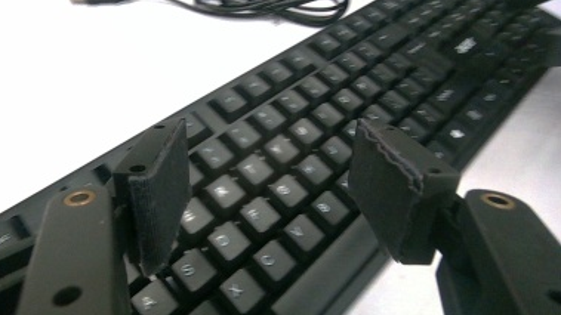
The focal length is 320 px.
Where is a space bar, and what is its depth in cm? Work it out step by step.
Pixel: (307, 299)
Endpoints: (311, 266), (339, 292)
Apparent span = √((339 − 311)² + (292 − 266)²) = 38 px
Actual span ≈ 1.6 cm
Distance from the camera = focal length × actual span ÷ apparent span = 320 × 1.6 ÷ 38 = 13.5 cm
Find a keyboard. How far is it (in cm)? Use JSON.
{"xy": [415, 65], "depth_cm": 21.6}
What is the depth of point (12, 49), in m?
0.209
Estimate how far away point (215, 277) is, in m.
0.132
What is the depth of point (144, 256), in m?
0.085
